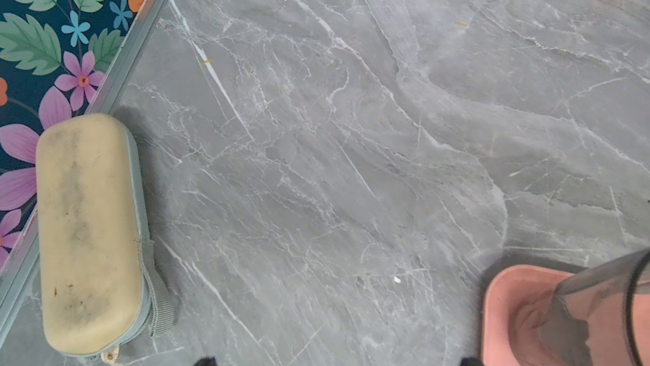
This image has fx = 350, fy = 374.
The photo places the tray located at (x=497, y=323) at a depth of 266 millimeters.
The distance separating the cream zip case located at (x=87, y=232) and the tray located at (x=497, y=323) is roughly 315 millimeters.
The depth at the cream zip case located at (x=87, y=232) is 256 millimeters.
End to end, the cream zip case located at (x=87, y=232) spans about 180 millimeters.
